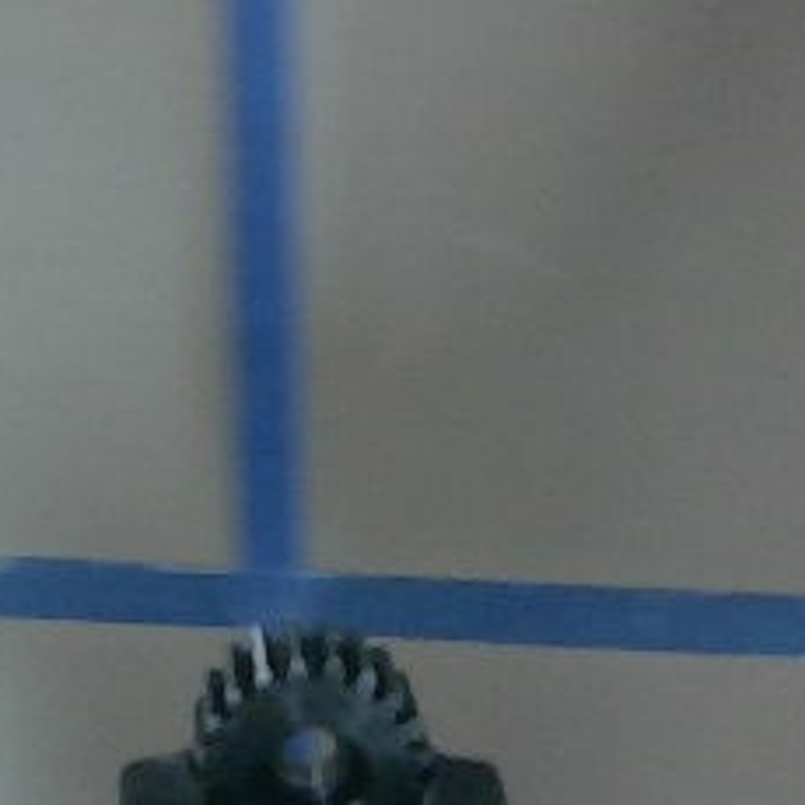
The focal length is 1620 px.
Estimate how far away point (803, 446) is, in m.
0.24
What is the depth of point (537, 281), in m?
0.24
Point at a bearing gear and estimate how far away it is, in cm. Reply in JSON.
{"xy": [316, 761], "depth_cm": 16.1}
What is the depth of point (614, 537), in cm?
24.8
